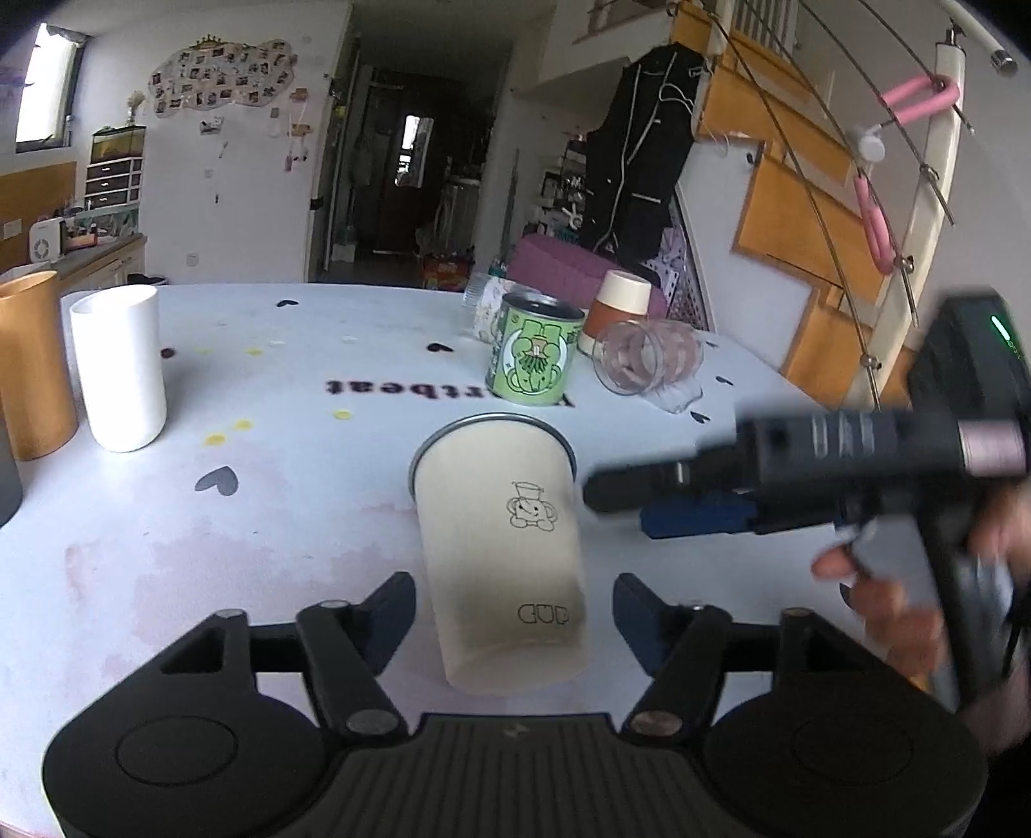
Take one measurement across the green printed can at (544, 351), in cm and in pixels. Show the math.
Actual span: about 6.9 cm
Endpoints: (494, 339), (573, 359)
Span in the image = sqrt((573 - 494)^2 + (359 - 339)^2) = 81 px
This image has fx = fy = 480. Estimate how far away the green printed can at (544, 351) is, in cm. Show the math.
Distance from the camera = focal length * actual span / span in the image = 480 * 6.9 / 81 = 40.9 cm
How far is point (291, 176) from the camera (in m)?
2.093
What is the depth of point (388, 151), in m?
3.617
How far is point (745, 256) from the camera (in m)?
0.788
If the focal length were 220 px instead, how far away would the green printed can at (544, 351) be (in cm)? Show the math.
Distance from the camera = focal length * actual span / span in the image = 220 * 6.9 / 81 = 18.7 cm
